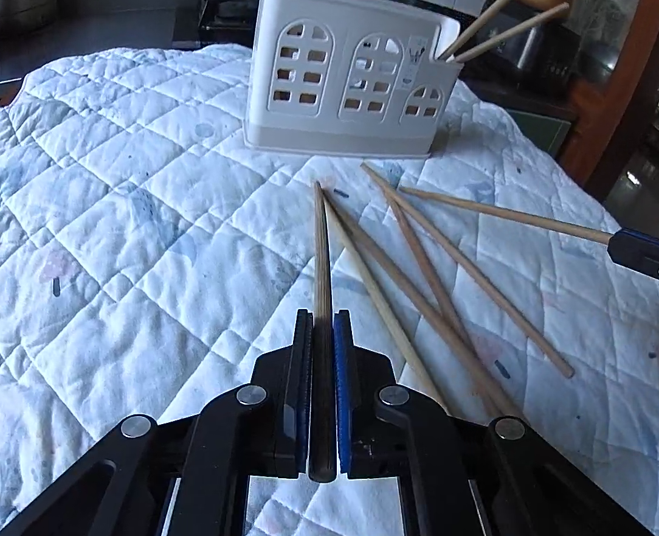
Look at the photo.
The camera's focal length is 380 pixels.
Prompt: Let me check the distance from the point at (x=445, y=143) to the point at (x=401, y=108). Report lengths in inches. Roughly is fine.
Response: 5 inches.

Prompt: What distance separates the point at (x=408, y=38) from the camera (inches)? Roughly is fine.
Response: 10 inches.

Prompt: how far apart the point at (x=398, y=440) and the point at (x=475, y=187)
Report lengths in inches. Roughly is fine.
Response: 13 inches.

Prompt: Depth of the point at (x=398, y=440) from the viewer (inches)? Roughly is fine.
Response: 3 inches.

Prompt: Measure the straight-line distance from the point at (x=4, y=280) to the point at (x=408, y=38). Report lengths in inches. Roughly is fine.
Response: 14 inches.

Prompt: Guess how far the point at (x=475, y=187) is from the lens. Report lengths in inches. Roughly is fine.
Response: 14 inches.

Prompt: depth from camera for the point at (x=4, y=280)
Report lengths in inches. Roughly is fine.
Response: 7 inches.

